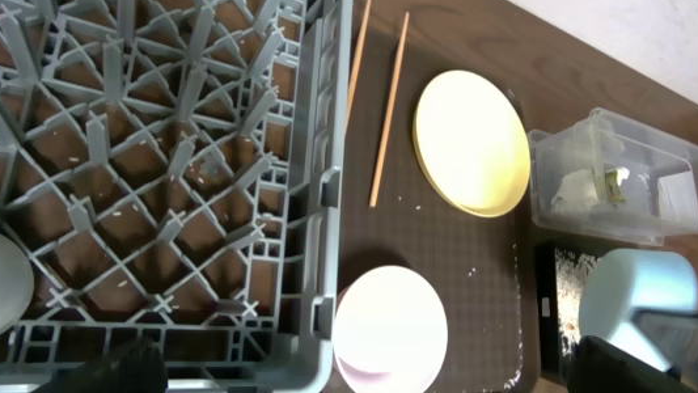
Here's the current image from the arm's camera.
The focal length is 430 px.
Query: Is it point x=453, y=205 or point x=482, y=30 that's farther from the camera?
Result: point x=482, y=30
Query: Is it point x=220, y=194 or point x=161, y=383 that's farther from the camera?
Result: point x=220, y=194
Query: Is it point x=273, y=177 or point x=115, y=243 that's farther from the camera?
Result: point x=273, y=177
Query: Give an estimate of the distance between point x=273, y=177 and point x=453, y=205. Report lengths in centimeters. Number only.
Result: 21.9
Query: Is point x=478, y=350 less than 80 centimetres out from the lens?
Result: Yes.
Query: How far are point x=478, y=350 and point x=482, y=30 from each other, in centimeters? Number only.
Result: 43.0
